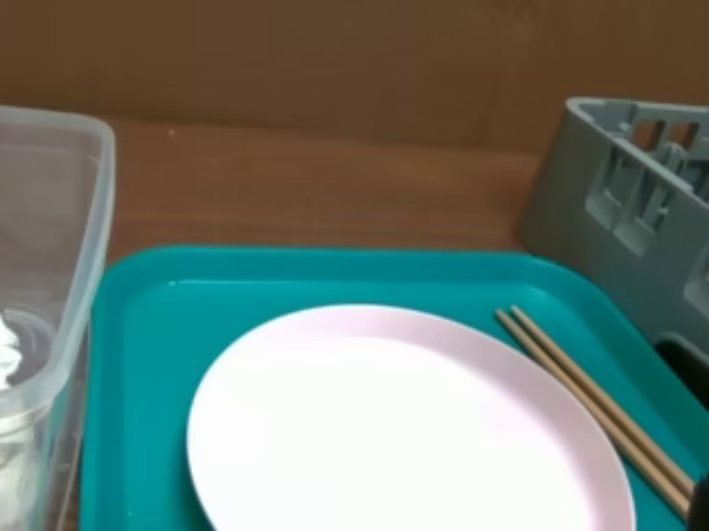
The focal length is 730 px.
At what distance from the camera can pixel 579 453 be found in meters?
0.333

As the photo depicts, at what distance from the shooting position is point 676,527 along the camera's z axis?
327 mm

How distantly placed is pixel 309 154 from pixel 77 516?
0.373 m

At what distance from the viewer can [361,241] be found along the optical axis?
1.604ft

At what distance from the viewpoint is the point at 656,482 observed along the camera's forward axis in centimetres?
34.0

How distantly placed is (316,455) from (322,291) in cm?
12.8

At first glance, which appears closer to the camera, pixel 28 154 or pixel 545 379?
pixel 28 154

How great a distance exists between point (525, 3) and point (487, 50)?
0.048 meters

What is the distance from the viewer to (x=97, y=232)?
25.1 cm

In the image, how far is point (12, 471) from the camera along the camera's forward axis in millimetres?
205

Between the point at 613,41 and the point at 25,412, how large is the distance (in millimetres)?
598

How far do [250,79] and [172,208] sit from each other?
16.3cm

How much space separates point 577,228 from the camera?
48.1 cm

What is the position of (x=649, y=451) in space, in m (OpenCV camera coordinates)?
(0.142, 0.089, 0.357)

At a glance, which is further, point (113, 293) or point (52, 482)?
point (113, 293)

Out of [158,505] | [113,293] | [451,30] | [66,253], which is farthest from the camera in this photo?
[451,30]

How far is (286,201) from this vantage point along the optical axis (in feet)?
1.700

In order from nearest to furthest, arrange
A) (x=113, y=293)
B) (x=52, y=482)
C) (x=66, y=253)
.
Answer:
(x=52, y=482), (x=66, y=253), (x=113, y=293)

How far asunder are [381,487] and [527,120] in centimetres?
44.5

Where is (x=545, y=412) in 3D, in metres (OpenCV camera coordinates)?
(0.091, 0.070, 0.353)

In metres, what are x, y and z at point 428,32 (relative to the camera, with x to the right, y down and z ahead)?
(0.061, -0.192, 0.598)

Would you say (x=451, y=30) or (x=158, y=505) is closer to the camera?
(x=158, y=505)

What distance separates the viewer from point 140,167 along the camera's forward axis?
51.8 cm
